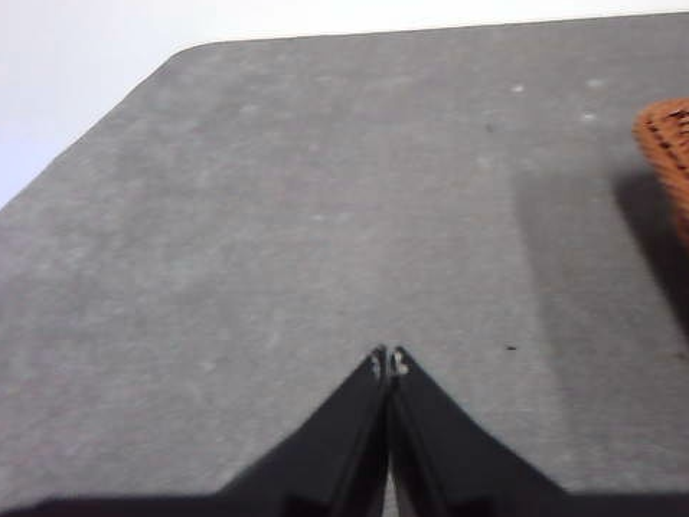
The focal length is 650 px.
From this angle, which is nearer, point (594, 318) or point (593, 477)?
point (593, 477)

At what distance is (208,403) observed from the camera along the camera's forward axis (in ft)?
0.96

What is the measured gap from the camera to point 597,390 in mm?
270

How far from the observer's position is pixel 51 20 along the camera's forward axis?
0.75 metres

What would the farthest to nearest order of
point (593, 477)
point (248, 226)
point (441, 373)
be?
point (248, 226), point (441, 373), point (593, 477)

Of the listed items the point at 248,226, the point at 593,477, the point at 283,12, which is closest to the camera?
the point at 593,477

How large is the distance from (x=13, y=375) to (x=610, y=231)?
0.32 metres

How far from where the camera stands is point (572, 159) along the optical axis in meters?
0.44

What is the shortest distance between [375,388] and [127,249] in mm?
324

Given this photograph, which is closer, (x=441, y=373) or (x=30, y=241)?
(x=441, y=373)

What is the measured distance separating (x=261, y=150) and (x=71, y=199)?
13.6 cm

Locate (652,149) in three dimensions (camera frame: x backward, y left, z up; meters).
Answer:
(-0.308, -0.149, 0.053)

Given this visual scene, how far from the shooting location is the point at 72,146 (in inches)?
21.52

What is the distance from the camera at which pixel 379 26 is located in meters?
0.72

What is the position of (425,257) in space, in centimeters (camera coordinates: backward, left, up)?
(-36.2, -4.5, 0.1)

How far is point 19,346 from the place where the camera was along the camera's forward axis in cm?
34.1

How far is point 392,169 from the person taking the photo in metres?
0.45

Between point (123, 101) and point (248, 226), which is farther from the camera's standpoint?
point (123, 101)

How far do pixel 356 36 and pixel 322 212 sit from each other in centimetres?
38.6

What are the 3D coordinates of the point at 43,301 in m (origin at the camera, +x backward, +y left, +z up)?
(-0.370, 0.162, -0.023)

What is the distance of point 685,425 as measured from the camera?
25.0 centimetres

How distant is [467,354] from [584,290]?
0.248 feet

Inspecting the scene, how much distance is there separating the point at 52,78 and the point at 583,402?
730mm
